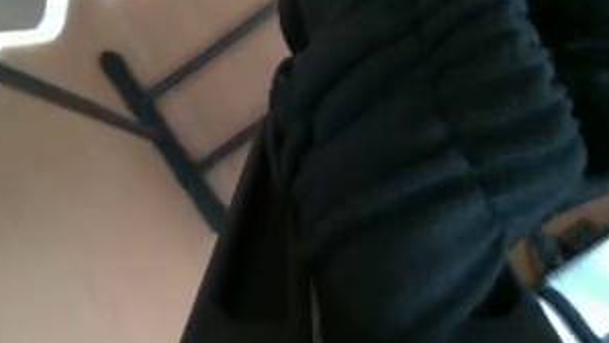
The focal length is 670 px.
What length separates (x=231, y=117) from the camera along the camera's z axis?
1.19 m

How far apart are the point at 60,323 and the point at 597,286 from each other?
89.6 centimetres

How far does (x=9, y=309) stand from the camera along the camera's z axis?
121.3 centimetres

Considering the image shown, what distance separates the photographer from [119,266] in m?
1.19

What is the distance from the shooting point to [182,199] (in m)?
1.19

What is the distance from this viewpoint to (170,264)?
1182 millimetres

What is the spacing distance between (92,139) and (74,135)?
37mm

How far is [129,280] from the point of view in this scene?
118.9 centimetres

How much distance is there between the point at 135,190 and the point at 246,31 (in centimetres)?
35.1

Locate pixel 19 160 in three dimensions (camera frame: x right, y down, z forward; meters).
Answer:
(-0.534, -0.021, 1.229)

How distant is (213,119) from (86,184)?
0.27m

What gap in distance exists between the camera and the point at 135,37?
1213mm

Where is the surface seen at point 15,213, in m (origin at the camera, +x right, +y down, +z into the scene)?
(-0.538, 0.078, 1.223)

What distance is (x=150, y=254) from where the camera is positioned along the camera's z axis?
1188mm

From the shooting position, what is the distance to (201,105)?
47.01 inches

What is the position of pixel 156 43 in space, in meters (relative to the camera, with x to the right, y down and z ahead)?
(-0.272, -0.236, 1.208)
